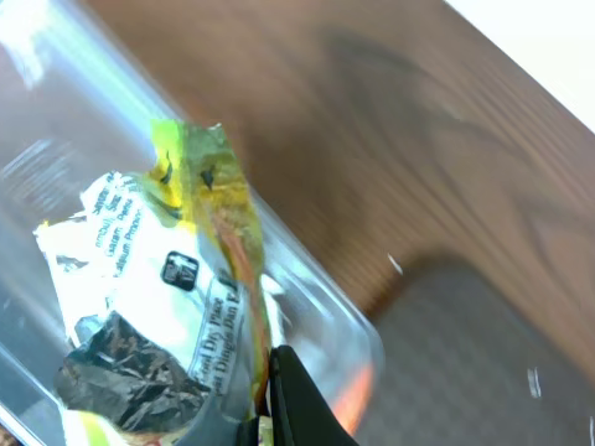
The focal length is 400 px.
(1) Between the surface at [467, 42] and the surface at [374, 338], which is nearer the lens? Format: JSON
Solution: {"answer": "surface at [374, 338]"}
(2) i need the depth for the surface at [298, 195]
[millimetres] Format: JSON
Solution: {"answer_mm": 291}
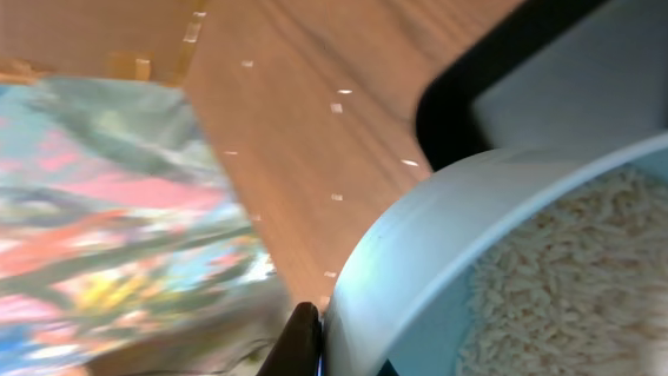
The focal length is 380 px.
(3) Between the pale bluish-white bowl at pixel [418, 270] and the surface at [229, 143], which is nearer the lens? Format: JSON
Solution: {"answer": "pale bluish-white bowl at pixel [418, 270]"}
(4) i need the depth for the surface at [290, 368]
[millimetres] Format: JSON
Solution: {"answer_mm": 62}
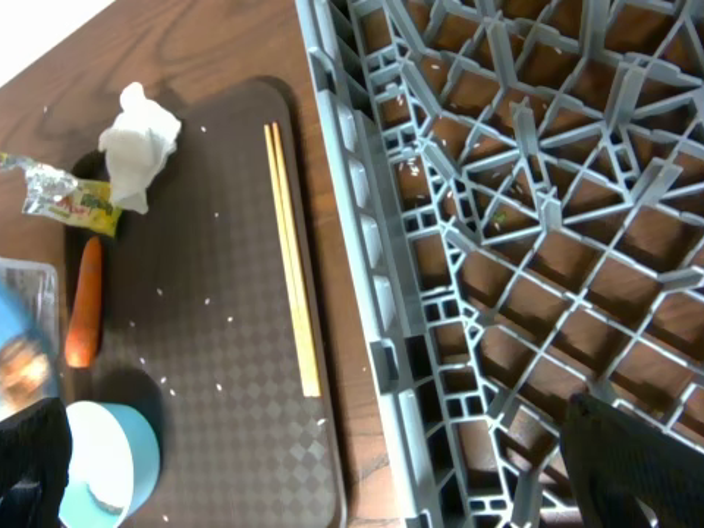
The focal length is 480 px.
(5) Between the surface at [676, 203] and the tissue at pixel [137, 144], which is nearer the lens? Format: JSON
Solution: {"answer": "surface at [676, 203]"}
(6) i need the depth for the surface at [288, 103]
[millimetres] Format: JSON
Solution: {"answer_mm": 425}
